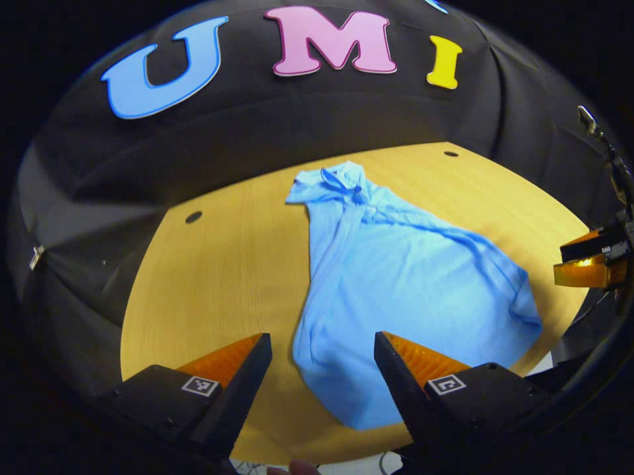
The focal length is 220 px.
Depth of the light blue polo shirt located at [403, 277] from the viewer? Answer in a sentence.

The range from the camera to the light blue polo shirt located at [403, 277] is 250 mm.

Depth of the wooden table located at [218, 277] from the viewer? Answer in a sentence.

The range from the camera to the wooden table located at [218, 277] is 308 mm.

Depth of the surface at [308, 201] from the viewer? Answer in a sentence.

The range from the camera to the surface at [308, 201] is 426 mm.

